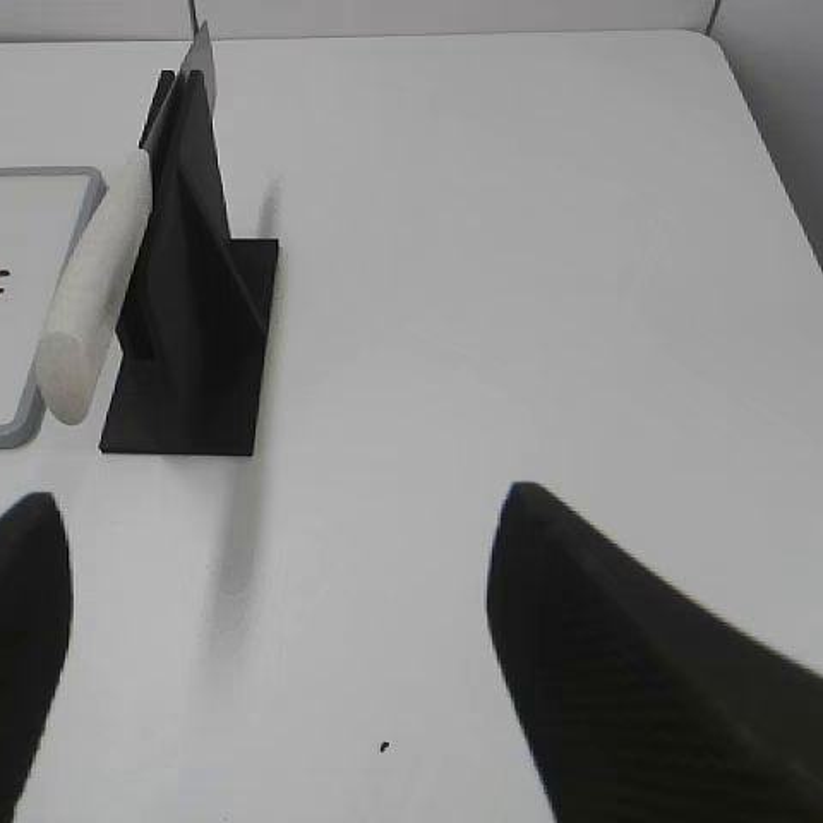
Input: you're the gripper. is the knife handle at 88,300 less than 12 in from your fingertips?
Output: yes
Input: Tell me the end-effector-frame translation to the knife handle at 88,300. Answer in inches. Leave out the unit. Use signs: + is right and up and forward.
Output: -2.5, -0.8, 6.9
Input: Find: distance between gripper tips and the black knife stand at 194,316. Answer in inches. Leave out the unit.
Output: 12.0
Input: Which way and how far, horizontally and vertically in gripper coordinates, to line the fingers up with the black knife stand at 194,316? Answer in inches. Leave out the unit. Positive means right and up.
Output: -1.5, -2.8
